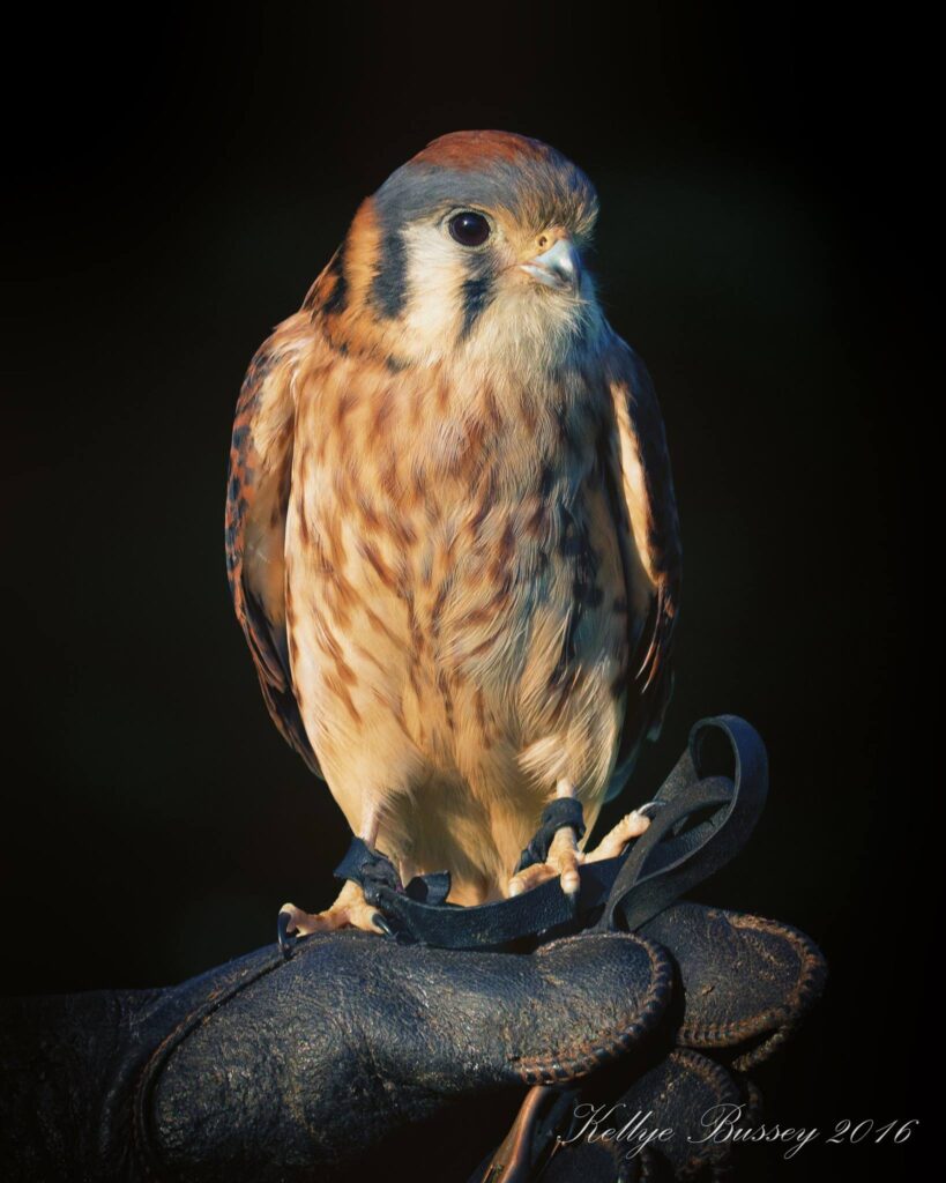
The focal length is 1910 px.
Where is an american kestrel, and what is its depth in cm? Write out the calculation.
Pixel: (457, 522)
Edges: (457, 138), (457, 900)
Apparent size = 900 − 138 = 762 px
Real size ≈ 16.0 cm
Distance from the camera = focal length × real size ÷ apparent size = 1910 × 16.0 ÷ 762 = 40.1 cm
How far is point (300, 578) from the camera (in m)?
0.41
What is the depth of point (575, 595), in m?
0.40
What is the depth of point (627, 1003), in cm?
33.8
